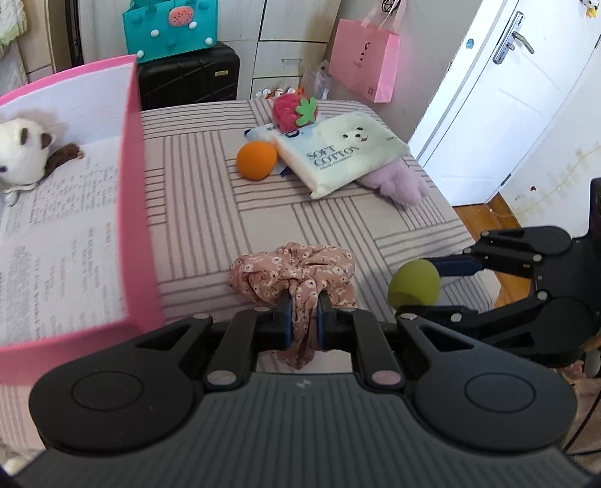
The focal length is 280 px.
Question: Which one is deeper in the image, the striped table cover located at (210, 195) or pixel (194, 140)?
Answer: Pixel (194, 140) is further away.

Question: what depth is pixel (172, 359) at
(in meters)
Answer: About 0.062 meters.

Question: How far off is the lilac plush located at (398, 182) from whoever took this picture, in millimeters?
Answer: That's 302 millimeters.

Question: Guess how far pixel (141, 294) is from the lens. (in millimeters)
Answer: 126 millimeters from the camera.

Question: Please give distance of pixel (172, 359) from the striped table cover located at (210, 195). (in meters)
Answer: About 0.226 meters.

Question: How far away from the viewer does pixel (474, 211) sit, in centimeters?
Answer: About 143.5 centimeters.

